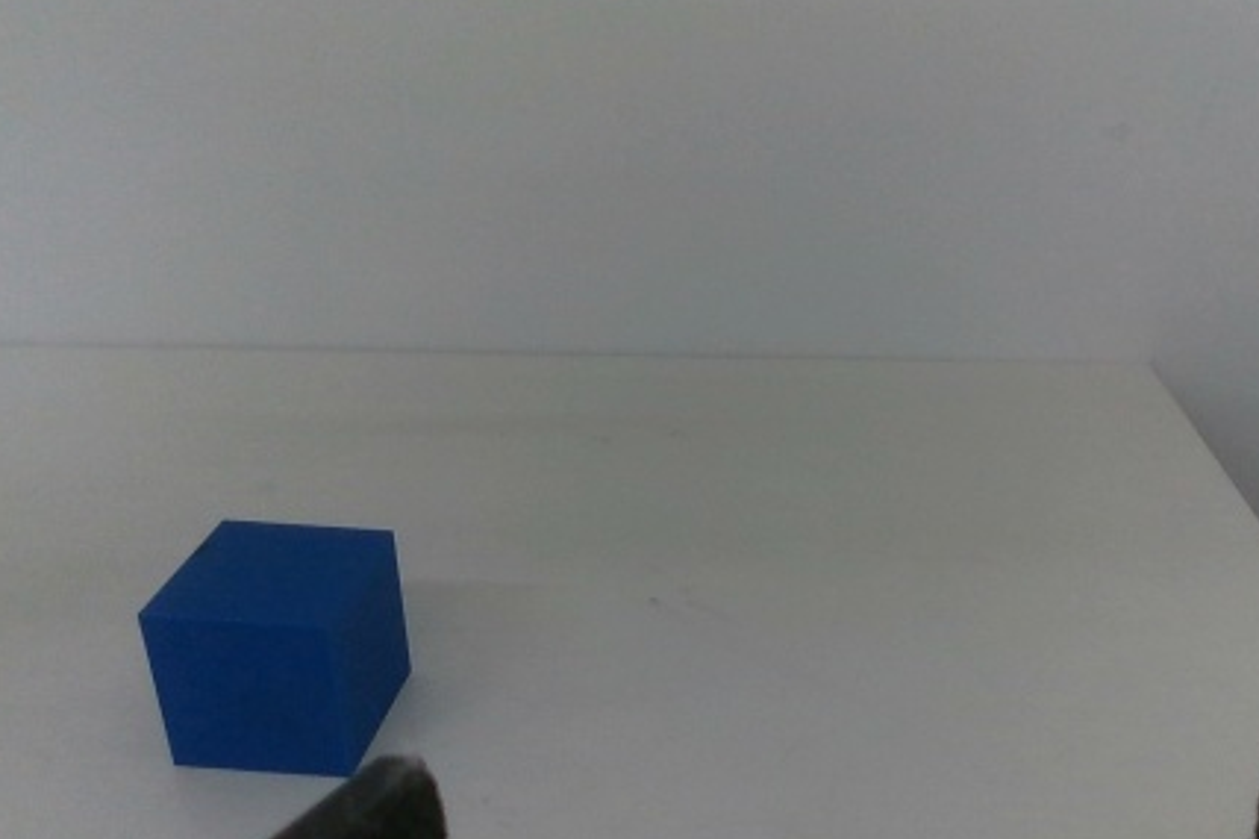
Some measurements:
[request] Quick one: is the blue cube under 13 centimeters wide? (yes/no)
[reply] yes
